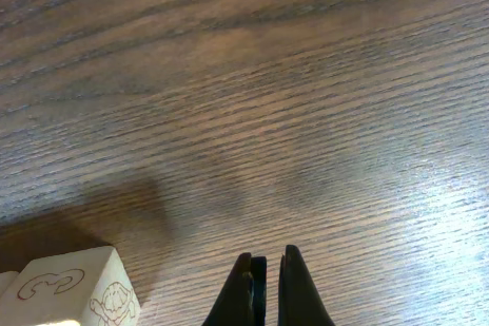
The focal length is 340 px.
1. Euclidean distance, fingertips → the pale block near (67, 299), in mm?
52 millimeters
